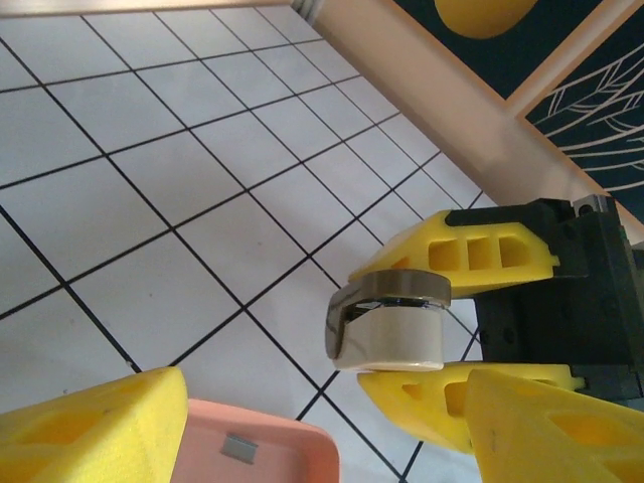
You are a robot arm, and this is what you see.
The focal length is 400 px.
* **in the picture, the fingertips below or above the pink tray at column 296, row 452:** Above.
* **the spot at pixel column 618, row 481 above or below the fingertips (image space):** Below.
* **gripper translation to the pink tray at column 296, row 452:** Left: 21 mm, down: 208 mm and forward: 133 mm.
